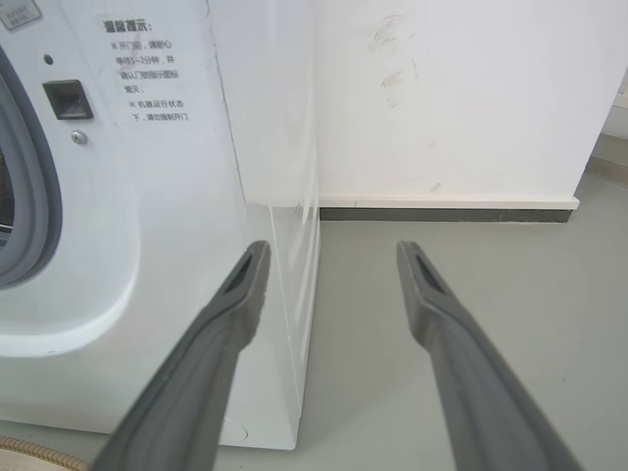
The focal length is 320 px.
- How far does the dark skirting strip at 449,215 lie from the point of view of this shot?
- 86.0 cm
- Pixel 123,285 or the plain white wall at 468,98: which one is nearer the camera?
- pixel 123,285
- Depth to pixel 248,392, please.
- 34.9 cm
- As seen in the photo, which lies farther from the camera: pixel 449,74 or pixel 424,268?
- pixel 449,74
